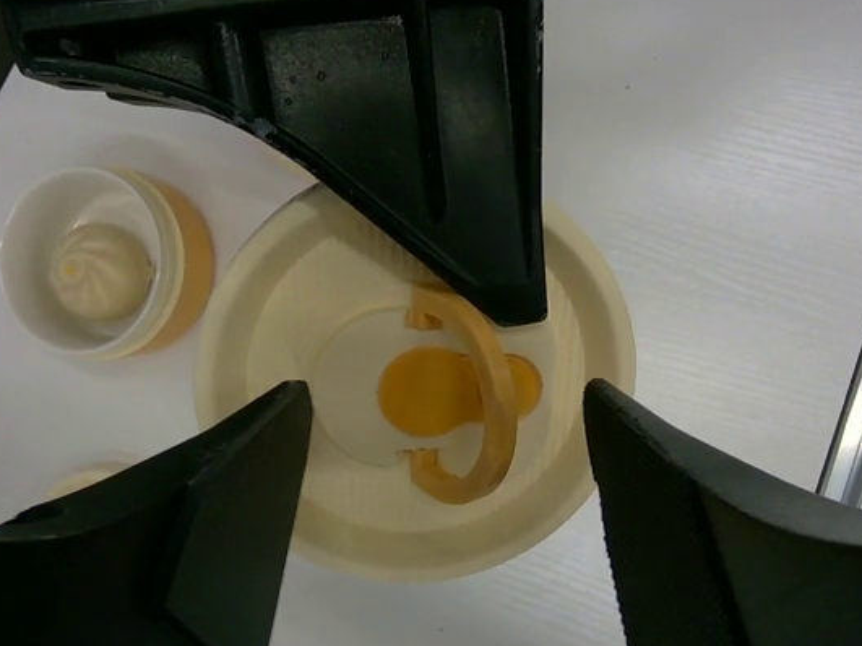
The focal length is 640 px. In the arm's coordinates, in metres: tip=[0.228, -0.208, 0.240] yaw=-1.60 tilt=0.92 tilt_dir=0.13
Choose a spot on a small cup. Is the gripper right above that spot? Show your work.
Small cup: pixel (129, 200)
Going straight down, the gripper lands at: (452, 391)
Gap right in the image ≈ -0.235 m
Gap up in the image ≈ 0.096 m
Image right, in the arm's axes = (cos(yaw), sin(yaw)) = (cos(-1.60), sin(-1.60)) = (-0.029, -1.000)
Image up, in the arm's axes = (-sin(yaw), cos(yaw)) = (1.000, -0.029)
Move = gap right × image right + gap up × image up = -0.235 × (-0.029, -1.000) + 0.096 × (1.000, -0.029) = (0.103, 0.232) m
Goal = tip + move = (0.228, -0.208) + (0.103, 0.232) = (0.331, 0.024) m
Distance to move = √(0.103² + 0.232²) = 0.254 m
Lined up (within 0.02 m)? 0.254 ≥ 0.02, so no
